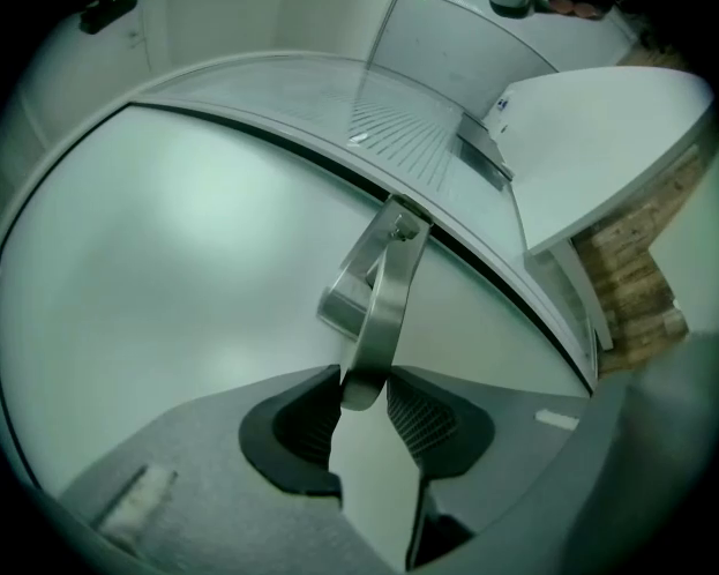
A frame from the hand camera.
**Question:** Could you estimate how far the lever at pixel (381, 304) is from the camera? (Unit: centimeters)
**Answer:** 9

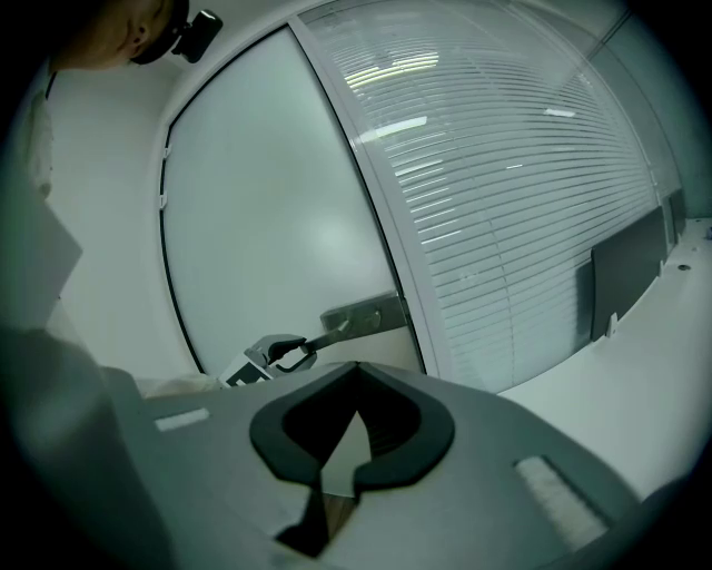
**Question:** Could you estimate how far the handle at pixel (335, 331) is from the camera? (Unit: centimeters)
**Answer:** 31

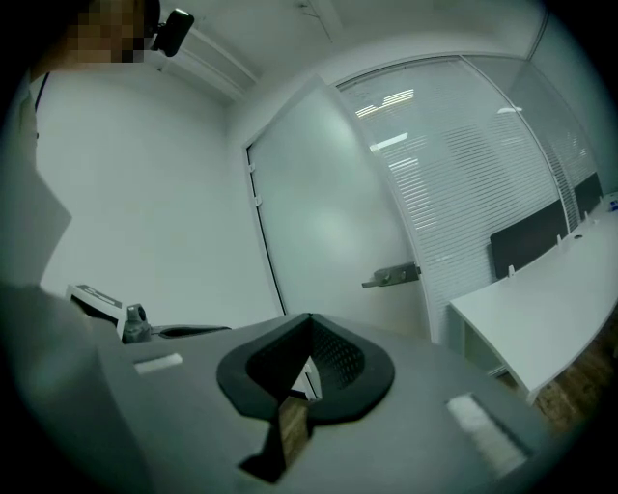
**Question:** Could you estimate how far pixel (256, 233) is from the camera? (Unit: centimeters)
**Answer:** 105

